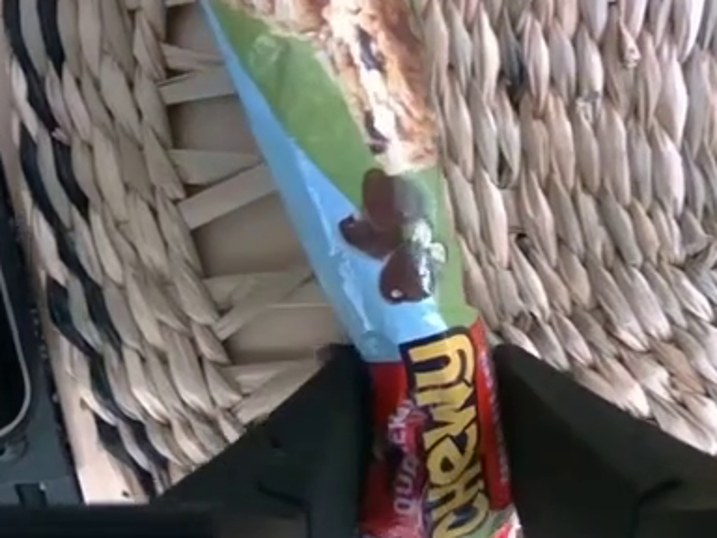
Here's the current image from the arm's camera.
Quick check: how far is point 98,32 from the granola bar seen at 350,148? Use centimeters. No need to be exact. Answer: 5 cm.
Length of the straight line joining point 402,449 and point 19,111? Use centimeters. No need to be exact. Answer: 9 cm.
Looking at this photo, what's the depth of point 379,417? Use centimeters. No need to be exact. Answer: 9 cm.
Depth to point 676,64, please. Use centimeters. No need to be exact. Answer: 9 cm.
